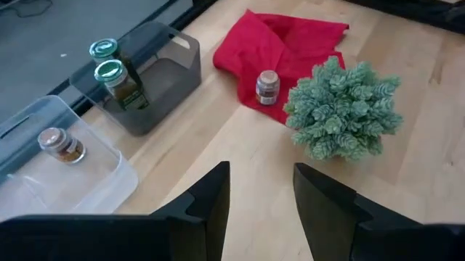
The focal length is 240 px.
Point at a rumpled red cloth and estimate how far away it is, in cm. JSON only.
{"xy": [280, 48], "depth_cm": 45.4}
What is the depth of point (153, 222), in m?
0.035
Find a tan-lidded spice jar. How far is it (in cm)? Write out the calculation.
Location: (267, 87)
Edges: (266, 104), (269, 70)
Size in the image = √((269 - 266)² + (104 - 70)²) = 34 px
Actual size ≈ 6.1 cm
Depth = focal length × actual size / size in the image = 240 × 6.1 / 34 = 43.1 cm
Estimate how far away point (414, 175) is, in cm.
36.3
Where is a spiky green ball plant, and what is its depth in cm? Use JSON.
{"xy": [344, 109], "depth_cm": 27.8}
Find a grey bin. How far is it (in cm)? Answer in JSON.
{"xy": [168, 72], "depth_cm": 49.8}
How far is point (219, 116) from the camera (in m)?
0.437
